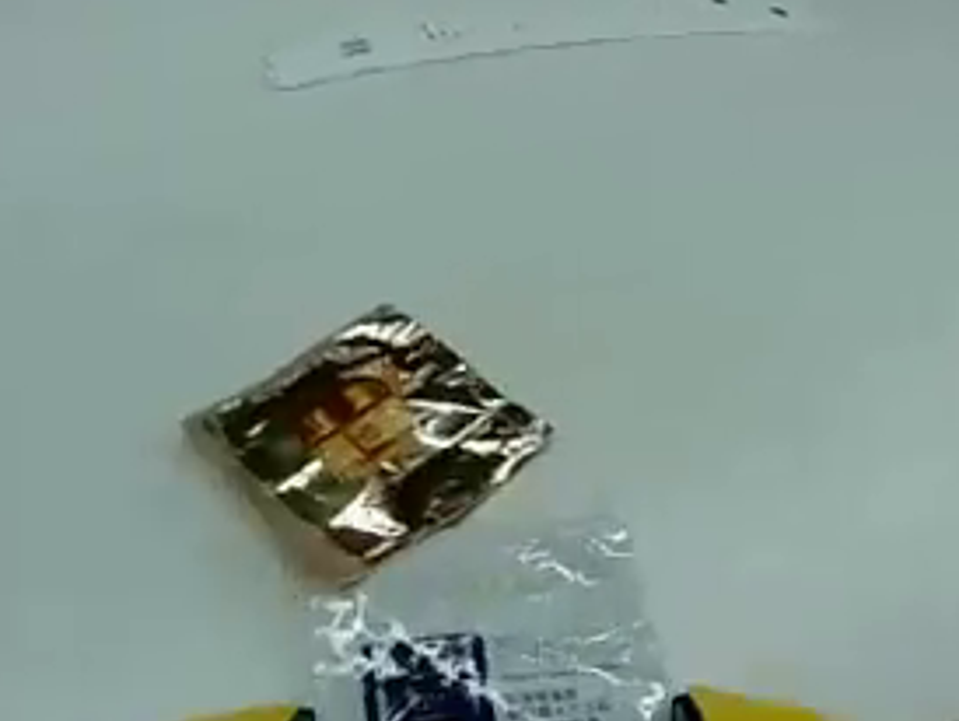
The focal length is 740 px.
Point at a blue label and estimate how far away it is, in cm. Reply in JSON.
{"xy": [470, 684], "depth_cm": 12.8}
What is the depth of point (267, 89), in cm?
29.6
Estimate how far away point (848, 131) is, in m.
0.27
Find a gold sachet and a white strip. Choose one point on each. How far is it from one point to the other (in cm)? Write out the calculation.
Gold sachet: pixel (372, 435), depth ~ 16.6 cm
White strip: pixel (519, 40), depth ~ 31.9 cm
Offset across the image ~ 17.3 cm
Depth offset = 31.9 - 16.6 = 15.3 cm
Total distance = sqrt(offset across the image**2 + depth offset**2) = sqrt(17.3**2 + 15.3**2) = 23.1 cm
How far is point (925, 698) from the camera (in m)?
0.12
